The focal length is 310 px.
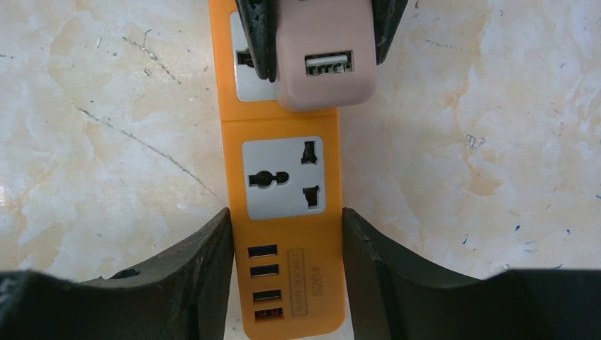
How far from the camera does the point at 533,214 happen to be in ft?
0.600

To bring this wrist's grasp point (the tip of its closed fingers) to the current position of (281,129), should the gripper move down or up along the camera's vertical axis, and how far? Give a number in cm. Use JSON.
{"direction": "up", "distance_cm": 3.7}

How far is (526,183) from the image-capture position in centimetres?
17.8

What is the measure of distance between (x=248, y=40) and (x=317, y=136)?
5.4 centimetres

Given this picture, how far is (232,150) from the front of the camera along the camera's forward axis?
0.404 ft

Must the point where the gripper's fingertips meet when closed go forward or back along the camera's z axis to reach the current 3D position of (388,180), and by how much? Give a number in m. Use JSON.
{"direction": "forward", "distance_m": 0.019}

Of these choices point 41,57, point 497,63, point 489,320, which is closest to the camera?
point 489,320

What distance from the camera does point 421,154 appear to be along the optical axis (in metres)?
0.168

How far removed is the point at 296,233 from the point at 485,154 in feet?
0.392

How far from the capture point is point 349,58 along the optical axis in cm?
7.9

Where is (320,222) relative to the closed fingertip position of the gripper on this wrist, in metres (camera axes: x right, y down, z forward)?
(0.013, 0.001, -0.016)

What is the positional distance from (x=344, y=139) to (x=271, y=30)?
9.2 cm

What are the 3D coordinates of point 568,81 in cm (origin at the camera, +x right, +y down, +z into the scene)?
(15.0, -5.1, 17.0)

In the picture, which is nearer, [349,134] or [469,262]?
[349,134]

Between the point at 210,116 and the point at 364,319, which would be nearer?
the point at 364,319

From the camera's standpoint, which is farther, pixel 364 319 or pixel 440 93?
pixel 440 93

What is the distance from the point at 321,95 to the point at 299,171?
5.3cm

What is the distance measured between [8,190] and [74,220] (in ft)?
0.104

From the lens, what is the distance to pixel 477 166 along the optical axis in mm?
173

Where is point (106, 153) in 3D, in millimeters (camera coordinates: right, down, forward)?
(-95, -9, 149)

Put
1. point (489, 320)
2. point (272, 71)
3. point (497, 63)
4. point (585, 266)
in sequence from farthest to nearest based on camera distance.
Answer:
point (585, 266) → point (497, 63) → point (272, 71) → point (489, 320)

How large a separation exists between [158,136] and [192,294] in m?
0.096

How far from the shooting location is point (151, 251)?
0.160 meters

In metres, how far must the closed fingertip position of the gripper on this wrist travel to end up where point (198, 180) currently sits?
0.051

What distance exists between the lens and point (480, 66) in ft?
0.534

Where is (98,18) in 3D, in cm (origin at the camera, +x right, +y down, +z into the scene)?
(-9.2, -7.0, 13.8)

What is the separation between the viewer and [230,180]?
12.6cm
